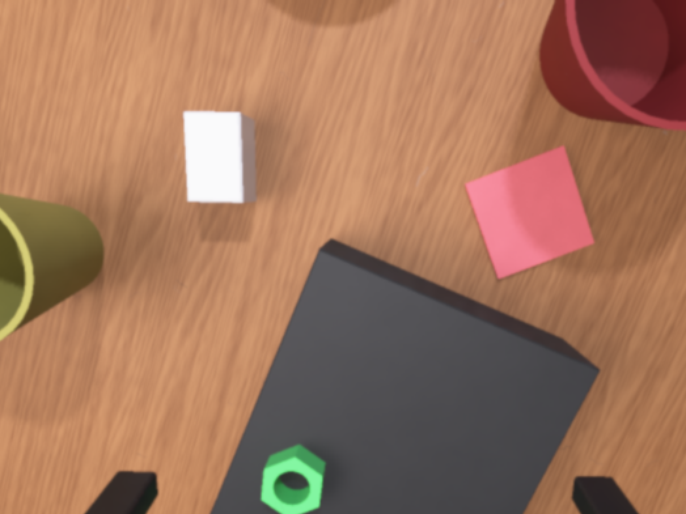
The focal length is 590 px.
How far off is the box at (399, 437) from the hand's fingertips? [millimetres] 121 millimeters
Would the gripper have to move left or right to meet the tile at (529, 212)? right
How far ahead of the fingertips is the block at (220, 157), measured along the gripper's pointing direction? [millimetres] 149 millimeters
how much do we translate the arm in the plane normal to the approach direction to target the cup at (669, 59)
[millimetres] right by 145 millimeters and up by 123 millimeters
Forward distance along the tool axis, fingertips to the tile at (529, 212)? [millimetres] 171 millimeters
